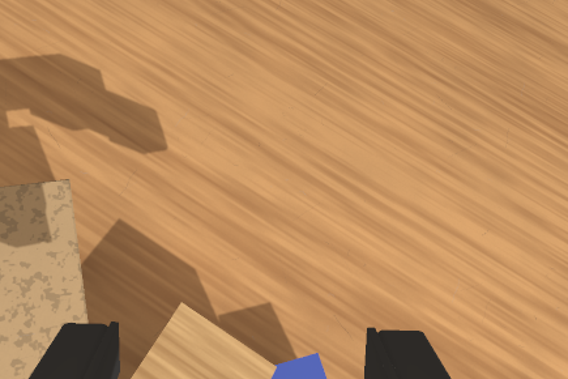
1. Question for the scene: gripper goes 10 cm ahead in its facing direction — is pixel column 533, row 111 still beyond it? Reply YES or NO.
YES.
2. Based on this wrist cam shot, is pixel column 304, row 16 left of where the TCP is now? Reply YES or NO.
NO.
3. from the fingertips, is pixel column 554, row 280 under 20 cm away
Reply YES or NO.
NO.
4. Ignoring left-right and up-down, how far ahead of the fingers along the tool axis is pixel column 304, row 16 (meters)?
0.250 m.
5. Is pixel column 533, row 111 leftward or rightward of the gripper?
Right.
